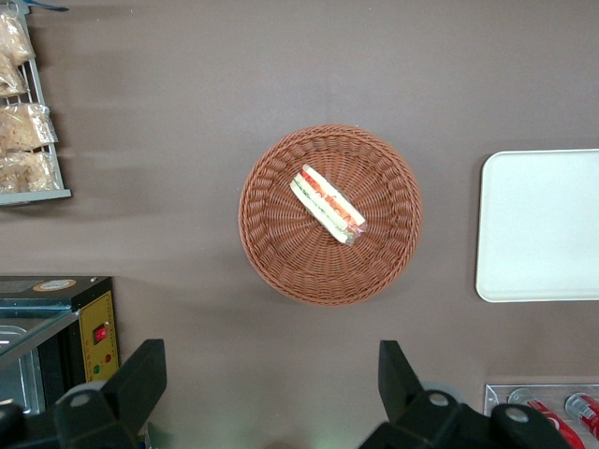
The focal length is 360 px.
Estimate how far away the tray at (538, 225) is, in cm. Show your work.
Actual span ≈ 26.7 cm
Opposite edges: (537, 151), (537, 301)
Span in the image = 301 - 151 = 150 px
Distance = focal length × actual span / span in the image = 360 × 26.7 / 150 = 64.1 cm
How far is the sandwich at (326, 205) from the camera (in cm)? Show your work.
Actual span ≈ 5.1 cm
Opposite edges: (315, 217), (339, 193)
Span in the image = √((339 - 315)² + (217 - 193)²) = 34 px
Distance = focal length × actual span / span in the image = 360 × 5.1 / 34 = 54.0 cm
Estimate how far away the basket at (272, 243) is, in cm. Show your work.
Actual span ≈ 28.9 cm
Opposite edges: (239, 215), (421, 215)
Span in the image = 421 - 239 = 182 px
Distance = focal length × actual span / span in the image = 360 × 28.9 / 182 = 57.2 cm
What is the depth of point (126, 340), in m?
0.679
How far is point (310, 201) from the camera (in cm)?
55.3
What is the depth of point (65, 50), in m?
0.592
